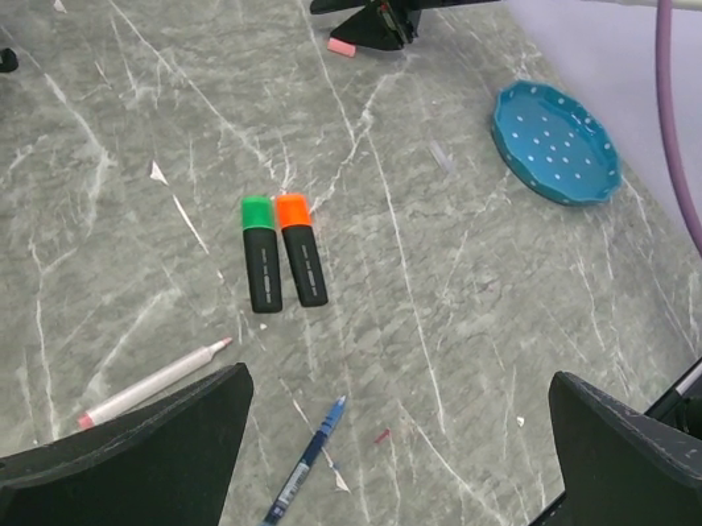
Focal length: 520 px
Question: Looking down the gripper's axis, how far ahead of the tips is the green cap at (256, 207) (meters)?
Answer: Something like 0.271 meters.

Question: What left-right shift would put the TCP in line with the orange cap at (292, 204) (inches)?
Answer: Estimate: 4.4 inches to the left.

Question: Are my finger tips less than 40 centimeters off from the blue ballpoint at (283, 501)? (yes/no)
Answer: Yes.

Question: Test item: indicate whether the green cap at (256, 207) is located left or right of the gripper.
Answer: Should be left.

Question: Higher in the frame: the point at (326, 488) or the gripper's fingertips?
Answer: The gripper's fingertips are higher in the frame.

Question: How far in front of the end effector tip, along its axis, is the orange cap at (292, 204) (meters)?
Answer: 0.287 meters or so.

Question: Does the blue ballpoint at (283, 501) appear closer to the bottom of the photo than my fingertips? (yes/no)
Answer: Yes.

